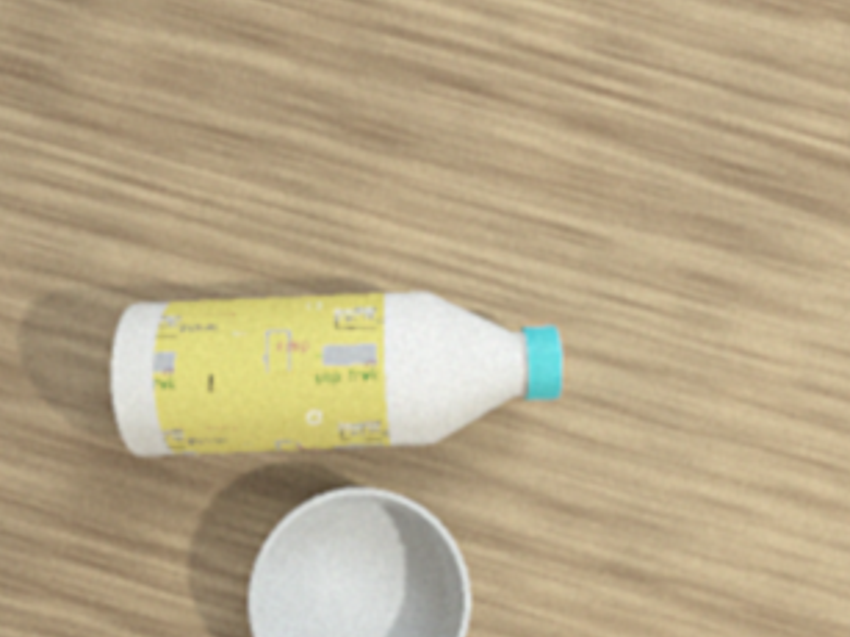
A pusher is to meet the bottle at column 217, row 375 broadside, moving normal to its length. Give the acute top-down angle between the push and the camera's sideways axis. 88°
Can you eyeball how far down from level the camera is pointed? 84°
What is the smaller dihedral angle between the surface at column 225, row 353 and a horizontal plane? 14°
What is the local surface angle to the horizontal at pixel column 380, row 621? 0°
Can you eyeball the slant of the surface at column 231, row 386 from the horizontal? 10°
